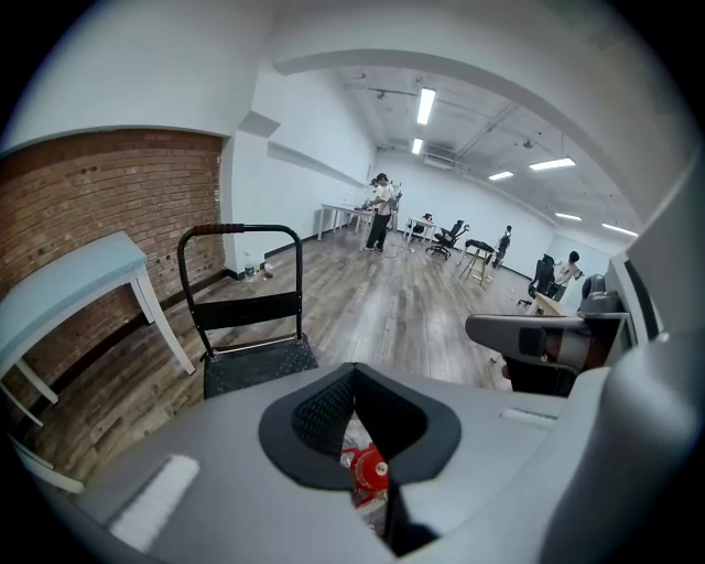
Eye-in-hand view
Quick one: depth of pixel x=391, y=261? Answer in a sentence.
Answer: From the viewpoint of this photo, pixel x=391, y=261 is 9.8 ft away.
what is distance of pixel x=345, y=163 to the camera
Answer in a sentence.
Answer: From where the picture was taken, pixel x=345, y=163 is about 10.8 ft away.
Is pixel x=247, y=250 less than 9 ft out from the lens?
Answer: Yes.
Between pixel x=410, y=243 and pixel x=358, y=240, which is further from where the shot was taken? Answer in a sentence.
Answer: As for pixel x=358, y=240 and pixel x=410, y=243, the farther away is pixel x=410, y=243.
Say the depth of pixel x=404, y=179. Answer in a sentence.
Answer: The range from the camera to pixel x=404, y=179 is 17.5 ft.
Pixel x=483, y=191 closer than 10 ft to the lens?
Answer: No.
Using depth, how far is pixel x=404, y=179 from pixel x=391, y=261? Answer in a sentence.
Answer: As the crow flies, pixel x=404, y=179 to pixel x=391, y=261 is 14.1 ft.
